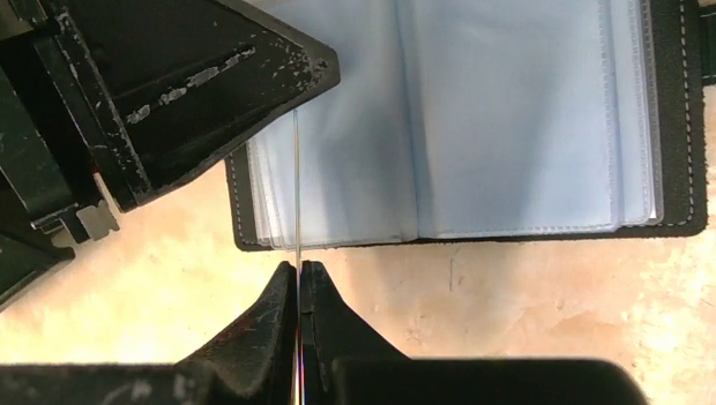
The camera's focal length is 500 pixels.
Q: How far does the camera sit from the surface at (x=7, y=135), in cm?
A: 9.5 cm
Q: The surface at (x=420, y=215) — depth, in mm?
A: 176 mm
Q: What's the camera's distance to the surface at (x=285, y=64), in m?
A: 0.156 m
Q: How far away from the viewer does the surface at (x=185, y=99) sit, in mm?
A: 136 mm
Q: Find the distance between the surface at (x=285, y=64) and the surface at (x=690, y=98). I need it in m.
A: 0.116 m
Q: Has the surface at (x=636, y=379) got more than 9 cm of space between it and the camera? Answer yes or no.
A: yes
